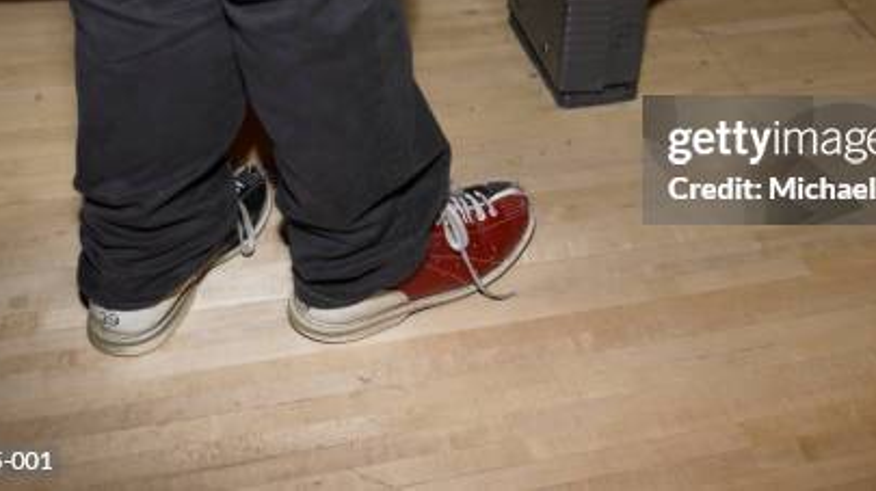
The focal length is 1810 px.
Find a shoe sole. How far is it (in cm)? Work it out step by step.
Pixel: (403, 310)
Opposite edges: (308, 338), (531, 241)
Apparent size = sqrt((531 - 308)^2 + (338 - 241)^2) = 243 px
Physical size: about 23.1 cm
Distance from the camera = focal length * physical size / apparent size = 1810 * 23.1 / 243 = 172.1 cm
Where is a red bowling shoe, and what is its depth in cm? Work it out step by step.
Pixel: (444, 269)
Opposite edges: (310, 338), (531, 206)
Apparent size = sqrt((531 - 310)^2 + (338 - 206)^2) = 257 px
Physical size: about 25.4 cm
Distance from the camera = focal length * physical size / apparent size = 1810 * 25.4 / 257 = 178.9 cm
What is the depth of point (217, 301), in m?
1.775
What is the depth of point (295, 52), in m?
1.468
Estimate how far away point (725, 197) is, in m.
1.926
